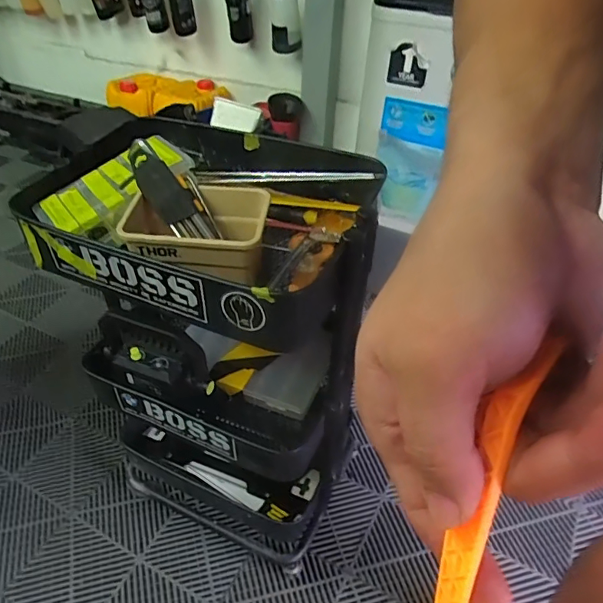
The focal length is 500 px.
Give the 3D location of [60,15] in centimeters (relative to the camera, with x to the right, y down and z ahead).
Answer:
(-87.6, -102.6, 184.1)

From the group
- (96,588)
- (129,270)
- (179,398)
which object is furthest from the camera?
(96,588)

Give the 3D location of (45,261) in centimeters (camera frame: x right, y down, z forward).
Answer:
(-32.0, -4.9, 60.7)

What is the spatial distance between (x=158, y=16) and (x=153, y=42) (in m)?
0.143

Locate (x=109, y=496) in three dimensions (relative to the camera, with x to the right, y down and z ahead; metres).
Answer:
(-0.431, 0.438, 1.057)

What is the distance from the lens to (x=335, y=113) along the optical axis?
1.733m

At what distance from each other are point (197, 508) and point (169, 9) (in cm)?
147.0

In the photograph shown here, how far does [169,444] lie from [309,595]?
41.2 centimetres

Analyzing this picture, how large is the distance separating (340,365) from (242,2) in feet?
4.039

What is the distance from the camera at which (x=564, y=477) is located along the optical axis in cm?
15.0

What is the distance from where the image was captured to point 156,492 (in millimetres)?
997

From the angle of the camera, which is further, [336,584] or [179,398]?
[336,584]

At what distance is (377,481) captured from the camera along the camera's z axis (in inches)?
44.85

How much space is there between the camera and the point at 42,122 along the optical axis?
83.96 inches

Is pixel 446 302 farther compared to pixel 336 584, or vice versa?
pixel 336 584

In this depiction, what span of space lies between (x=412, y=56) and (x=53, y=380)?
1.187m

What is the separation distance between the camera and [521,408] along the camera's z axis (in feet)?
0.533

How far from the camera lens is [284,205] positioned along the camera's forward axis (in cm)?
68.1

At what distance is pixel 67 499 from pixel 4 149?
1.863 metres

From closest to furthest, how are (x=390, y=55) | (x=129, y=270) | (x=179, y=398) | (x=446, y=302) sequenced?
(x=446, y=302) < (x=129, y=270) < (x=179, y=398) < (x=390, y=55)

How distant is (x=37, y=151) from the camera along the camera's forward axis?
226.0cm

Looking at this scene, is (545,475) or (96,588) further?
(96,588)

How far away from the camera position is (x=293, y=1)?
147.2 cm
